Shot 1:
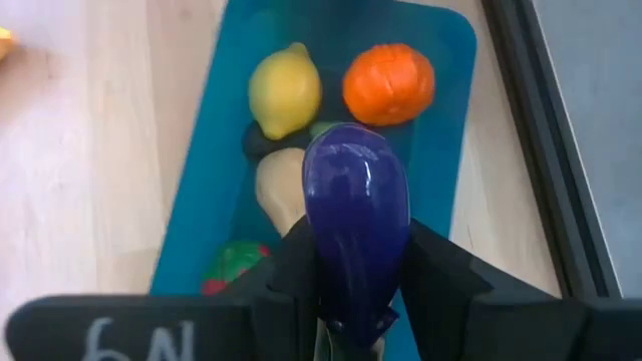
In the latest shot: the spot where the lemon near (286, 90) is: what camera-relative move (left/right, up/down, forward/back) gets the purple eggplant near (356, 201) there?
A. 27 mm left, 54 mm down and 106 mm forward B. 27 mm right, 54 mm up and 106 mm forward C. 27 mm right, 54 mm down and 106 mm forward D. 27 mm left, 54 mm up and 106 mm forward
D
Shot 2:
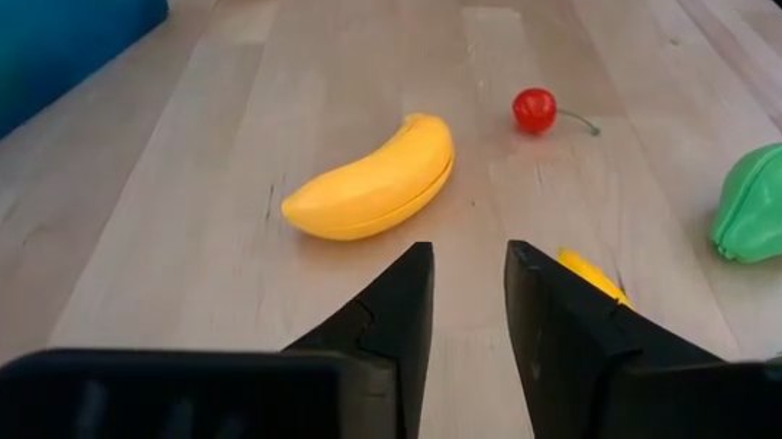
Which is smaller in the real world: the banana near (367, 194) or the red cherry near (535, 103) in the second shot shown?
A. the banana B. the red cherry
B
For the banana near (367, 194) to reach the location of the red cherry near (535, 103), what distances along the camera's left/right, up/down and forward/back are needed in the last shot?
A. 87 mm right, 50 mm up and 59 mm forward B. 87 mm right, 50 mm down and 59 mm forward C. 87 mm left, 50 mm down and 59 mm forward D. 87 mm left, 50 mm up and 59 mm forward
A
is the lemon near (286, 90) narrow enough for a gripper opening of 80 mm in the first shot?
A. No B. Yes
B
